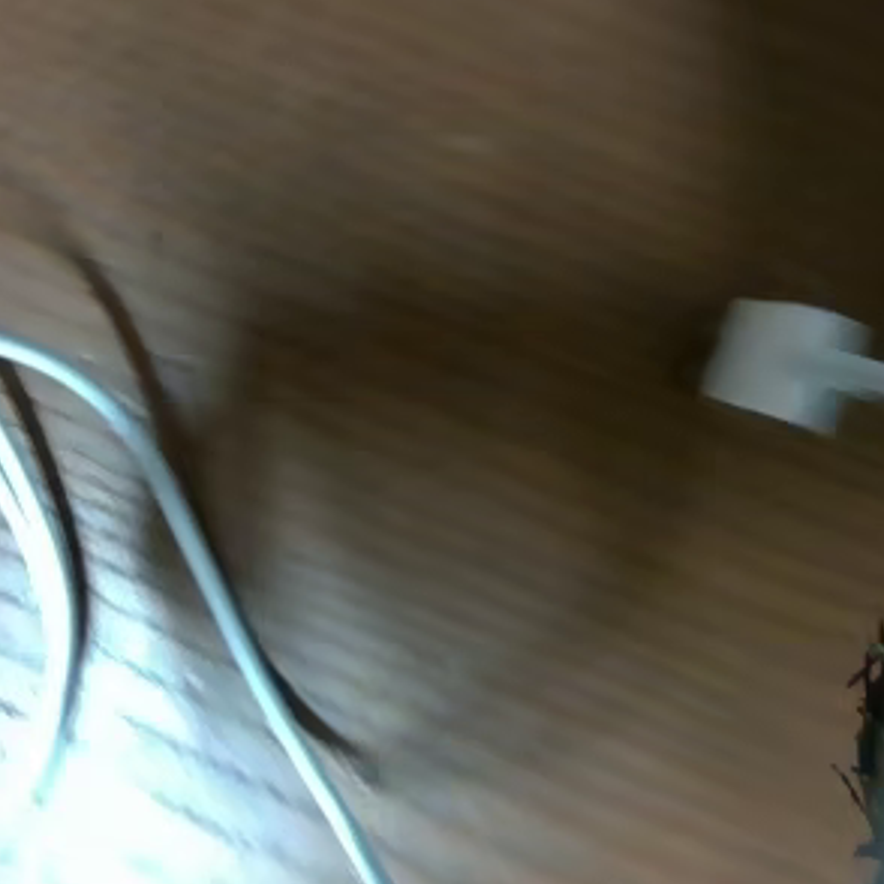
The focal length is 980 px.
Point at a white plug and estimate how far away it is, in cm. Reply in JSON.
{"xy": [765, 380], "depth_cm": 14.0}
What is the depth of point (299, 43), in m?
0.139
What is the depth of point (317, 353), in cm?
14.2
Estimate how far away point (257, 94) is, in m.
0.140
